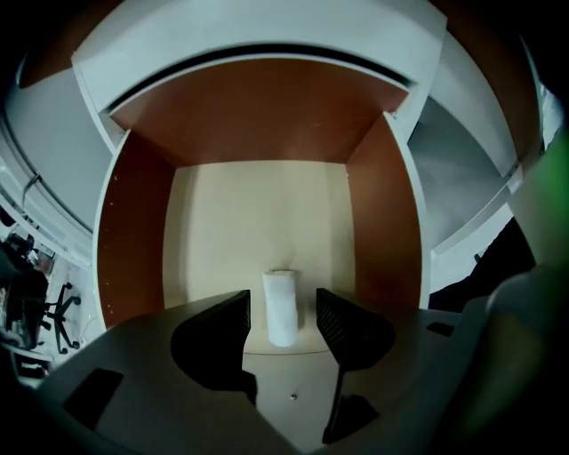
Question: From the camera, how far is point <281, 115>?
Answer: 0.106 m

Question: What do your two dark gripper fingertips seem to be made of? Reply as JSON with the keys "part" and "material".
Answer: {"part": "gripper fingertips", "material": "black plastic or rubber"}

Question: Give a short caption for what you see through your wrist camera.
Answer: Gripper reaching toward a white cylindrical object

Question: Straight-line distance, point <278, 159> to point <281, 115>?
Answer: 0.069 m

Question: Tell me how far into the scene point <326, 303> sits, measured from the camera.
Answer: 0.077 m

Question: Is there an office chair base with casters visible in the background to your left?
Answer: Yes, a dark chair base with casters is visible at the left.

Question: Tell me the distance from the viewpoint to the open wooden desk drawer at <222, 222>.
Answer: 0.161 m

